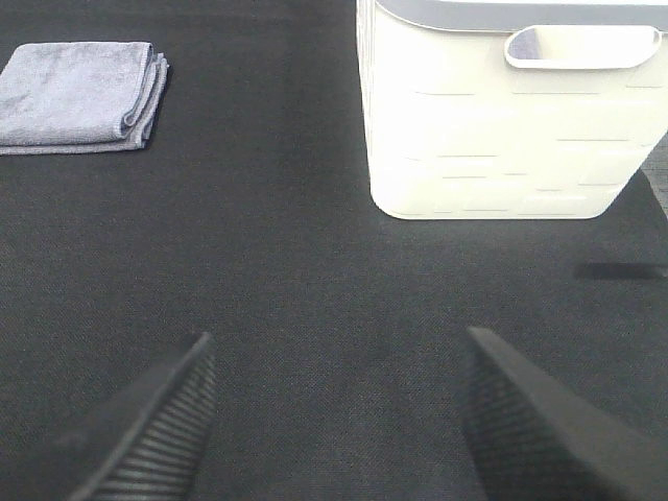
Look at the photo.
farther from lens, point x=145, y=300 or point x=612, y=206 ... Point x=612, y=206.
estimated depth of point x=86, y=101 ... 52 cm.
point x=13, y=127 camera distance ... 50 cm.
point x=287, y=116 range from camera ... 54 cm.
